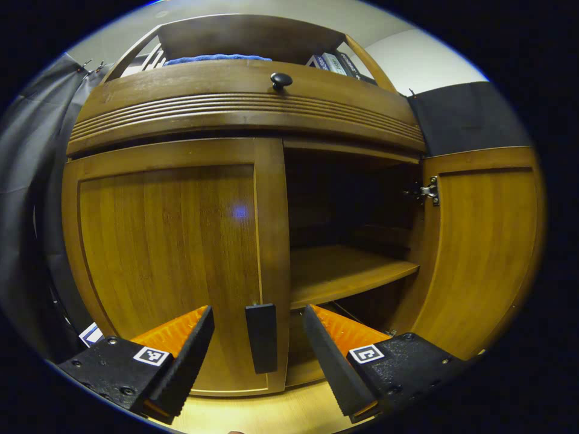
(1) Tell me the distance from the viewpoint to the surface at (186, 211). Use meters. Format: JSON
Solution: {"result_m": 0.169}
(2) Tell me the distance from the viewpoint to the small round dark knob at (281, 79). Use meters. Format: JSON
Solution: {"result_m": 0.176}
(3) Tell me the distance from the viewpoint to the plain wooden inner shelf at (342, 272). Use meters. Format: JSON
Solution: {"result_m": 0.318}
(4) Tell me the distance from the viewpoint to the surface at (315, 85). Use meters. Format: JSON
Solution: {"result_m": 0.206}
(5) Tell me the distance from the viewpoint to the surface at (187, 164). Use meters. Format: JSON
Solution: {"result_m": 0.163}
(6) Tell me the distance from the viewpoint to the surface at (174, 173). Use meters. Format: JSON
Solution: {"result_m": 0.160}
